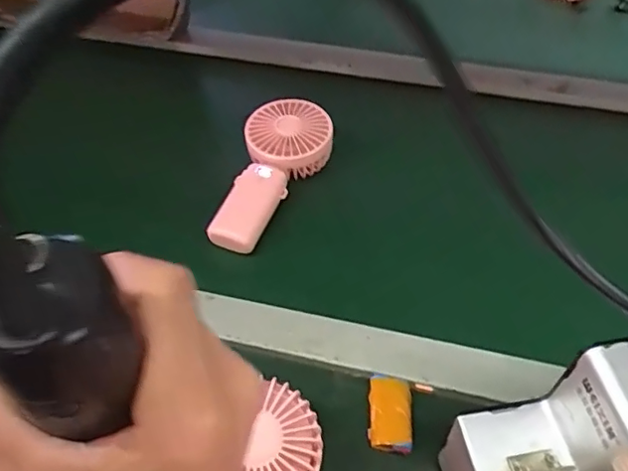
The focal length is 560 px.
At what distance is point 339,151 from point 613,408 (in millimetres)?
367

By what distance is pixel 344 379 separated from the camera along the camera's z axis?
43.4 cm

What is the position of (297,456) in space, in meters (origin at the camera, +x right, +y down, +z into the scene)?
(-0.010, 0.137, 0.350)

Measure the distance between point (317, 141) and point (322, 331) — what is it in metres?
0.203

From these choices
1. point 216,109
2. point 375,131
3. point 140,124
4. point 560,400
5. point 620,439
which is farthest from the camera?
point 140,124

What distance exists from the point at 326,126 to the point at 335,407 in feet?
0.924

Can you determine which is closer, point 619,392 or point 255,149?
point 619,392

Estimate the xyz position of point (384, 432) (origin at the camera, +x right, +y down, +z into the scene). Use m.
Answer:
(0.050, 0.139, 0.399)

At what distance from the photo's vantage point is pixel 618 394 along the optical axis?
0.917 ft

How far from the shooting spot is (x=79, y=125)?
2.902 ft

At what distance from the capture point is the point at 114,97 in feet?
2.757

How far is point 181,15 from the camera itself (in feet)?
2.181

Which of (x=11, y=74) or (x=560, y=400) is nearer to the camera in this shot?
(x=560, y=400)

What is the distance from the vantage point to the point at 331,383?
0.434m

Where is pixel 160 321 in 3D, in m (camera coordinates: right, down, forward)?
(-0.046, 0.026, 0.169)

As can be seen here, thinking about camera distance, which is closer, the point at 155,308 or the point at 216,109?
the point at 155,308

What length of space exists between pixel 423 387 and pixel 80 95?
69.3 cm

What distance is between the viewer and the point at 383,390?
422 millimetres

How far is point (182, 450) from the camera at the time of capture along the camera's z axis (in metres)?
0.169

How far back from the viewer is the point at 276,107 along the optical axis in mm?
597

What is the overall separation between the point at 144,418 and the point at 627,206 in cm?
54.4

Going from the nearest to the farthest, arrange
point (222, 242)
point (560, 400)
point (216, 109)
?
point (560, 400) → point (222, 242) → point (216, 109)
